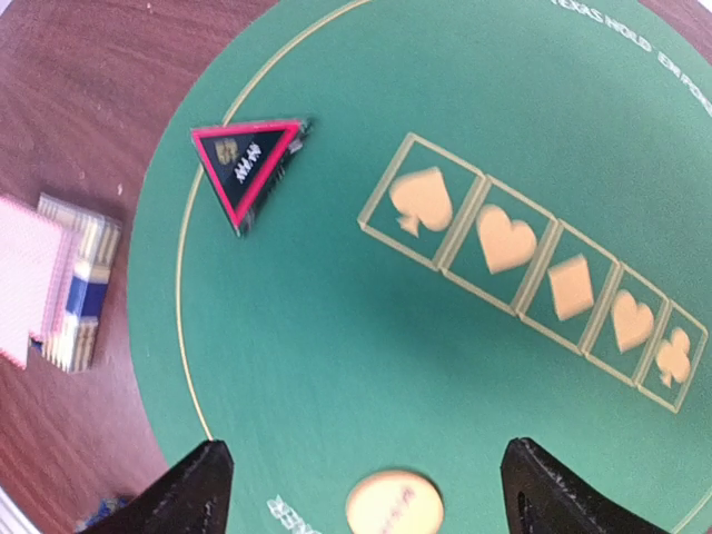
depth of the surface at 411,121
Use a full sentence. The surface at 411,121 lies at roughly 18.6 centimeters from the camera.
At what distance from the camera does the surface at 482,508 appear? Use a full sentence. The surface at 482,508 lies at roughly 16.6 centimeters from the camera.
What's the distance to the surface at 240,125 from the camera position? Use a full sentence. Along the camera's viewing axis, the surface at 240,125 is 19.0 centimeters out.
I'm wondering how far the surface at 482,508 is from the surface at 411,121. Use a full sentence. Taking depth into account, the surface at 411,121 and the surface at 482,508 are 20.9 centimeters apart.
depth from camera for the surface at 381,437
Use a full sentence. In camera coordinates, the surface at 381,437 has a depth of 17.2 centimeters.
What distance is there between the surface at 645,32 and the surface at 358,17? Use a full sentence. The surface at 358,17 lies at a distance from the surface at 645,32 of about 21.5 centimeters.
